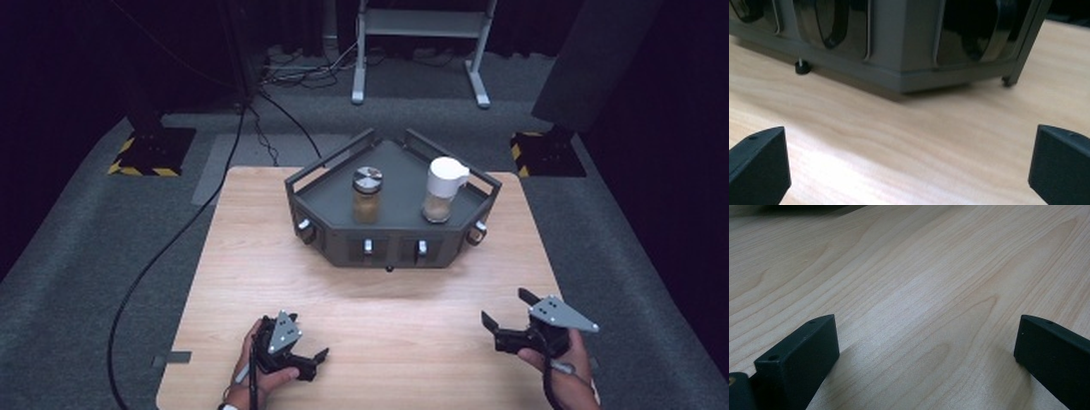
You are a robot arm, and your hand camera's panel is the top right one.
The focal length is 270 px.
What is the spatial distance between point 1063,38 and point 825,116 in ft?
1.07

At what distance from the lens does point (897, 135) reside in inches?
8.30

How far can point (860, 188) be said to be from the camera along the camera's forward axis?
16.6cm

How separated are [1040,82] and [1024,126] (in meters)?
0.08

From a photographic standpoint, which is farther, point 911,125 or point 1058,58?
point 1058,58

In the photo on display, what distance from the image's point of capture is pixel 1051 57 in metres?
0.34

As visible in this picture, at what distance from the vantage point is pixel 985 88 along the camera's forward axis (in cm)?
26.9

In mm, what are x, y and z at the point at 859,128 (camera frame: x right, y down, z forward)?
(-41, 21, 213)

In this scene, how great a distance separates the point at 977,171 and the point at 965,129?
0.04 m

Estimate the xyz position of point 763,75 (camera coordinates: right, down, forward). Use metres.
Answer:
(-0.148, -0.028, 0.260)

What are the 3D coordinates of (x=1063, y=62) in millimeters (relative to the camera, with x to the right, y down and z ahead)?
(175, -44, 326)

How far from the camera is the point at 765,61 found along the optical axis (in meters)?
0.28

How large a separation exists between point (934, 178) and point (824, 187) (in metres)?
0.07

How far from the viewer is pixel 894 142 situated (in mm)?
205

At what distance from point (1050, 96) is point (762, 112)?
0.878 feet

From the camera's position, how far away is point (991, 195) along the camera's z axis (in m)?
0.17

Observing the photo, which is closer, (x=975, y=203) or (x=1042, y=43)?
(x=975, y=203)

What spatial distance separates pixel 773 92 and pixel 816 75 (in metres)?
0.04

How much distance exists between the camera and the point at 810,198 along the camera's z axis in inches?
6.11

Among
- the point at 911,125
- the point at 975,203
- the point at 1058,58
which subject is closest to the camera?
the point at 975,203

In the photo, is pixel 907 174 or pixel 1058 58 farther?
pixel 1058 58

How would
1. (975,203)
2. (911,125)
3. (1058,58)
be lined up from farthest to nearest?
(1058,58)
(911,125)
(975,203)

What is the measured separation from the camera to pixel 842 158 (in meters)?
0.18
